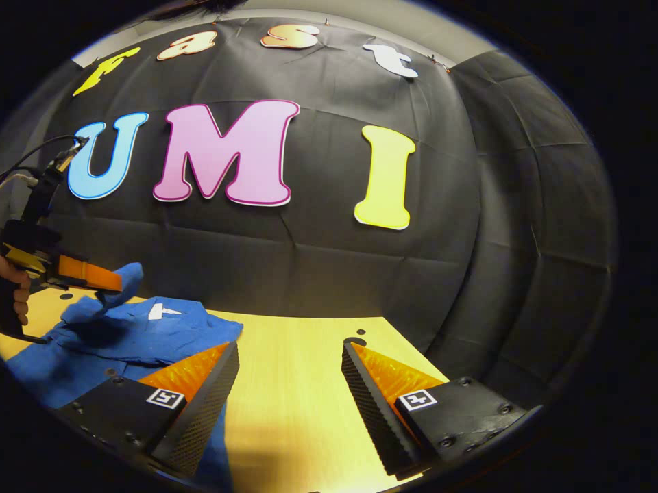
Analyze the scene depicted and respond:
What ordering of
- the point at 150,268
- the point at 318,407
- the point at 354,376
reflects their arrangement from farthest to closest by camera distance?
the point at 150,268 > the point at 318,407 > the point at 354,376

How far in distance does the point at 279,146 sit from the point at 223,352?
47.2cm

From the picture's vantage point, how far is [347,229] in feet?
1.724

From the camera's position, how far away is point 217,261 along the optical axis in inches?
19.03

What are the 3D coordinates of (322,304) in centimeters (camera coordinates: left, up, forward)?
(1.4, -17.6, 57.3)

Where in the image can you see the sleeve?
(128,274)

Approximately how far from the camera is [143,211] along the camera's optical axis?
402 millimetres

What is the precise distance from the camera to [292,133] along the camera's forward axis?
1.455ft

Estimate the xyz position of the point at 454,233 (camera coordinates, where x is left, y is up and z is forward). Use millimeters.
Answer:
(-394, 46, 603)

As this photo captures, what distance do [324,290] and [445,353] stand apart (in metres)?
0.550

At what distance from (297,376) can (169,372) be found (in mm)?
289

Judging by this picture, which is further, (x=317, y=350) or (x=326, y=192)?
(x=326, y=192)

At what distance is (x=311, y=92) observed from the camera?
1.432ft

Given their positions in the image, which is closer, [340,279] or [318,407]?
[318,407]

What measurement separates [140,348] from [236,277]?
0.309 m

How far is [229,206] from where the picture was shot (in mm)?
452

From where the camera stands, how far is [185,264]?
18.40 inches

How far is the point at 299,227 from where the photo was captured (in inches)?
19.70
